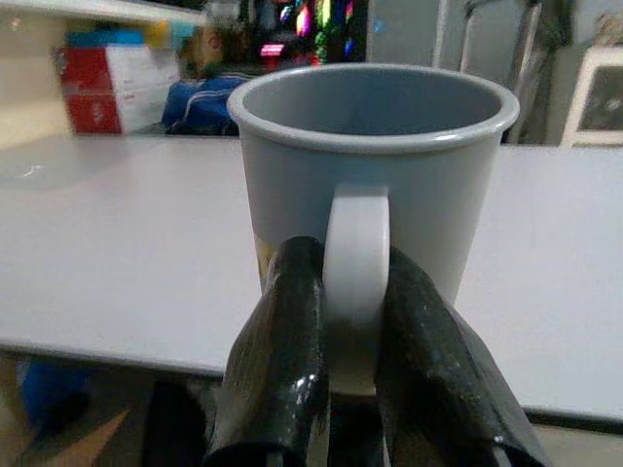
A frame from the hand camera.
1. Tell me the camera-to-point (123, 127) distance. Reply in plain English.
The depth of point (123, 127) is 98.3 cm.
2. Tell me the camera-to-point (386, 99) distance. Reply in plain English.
The depth of point (386, 99) is 14.6 cm.
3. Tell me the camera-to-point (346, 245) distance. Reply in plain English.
The depth of point (346, 245) is 7.3 cm.
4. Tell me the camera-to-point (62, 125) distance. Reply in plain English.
The depth of point (62, 125) is 97.2 cm.
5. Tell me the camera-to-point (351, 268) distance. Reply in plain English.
The depth of point (351, 268) is 7.1 cm.
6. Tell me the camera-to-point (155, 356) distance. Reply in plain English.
The depth of point (155, 356) is 26.2 cm.
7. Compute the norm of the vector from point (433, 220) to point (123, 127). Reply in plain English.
Measured point to point, point (433, 220) and point (123, 127) are 105.2 cm apart.
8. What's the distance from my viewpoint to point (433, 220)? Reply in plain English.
The estimated depth of point (433, 220) from the camera is 9.6 cm.
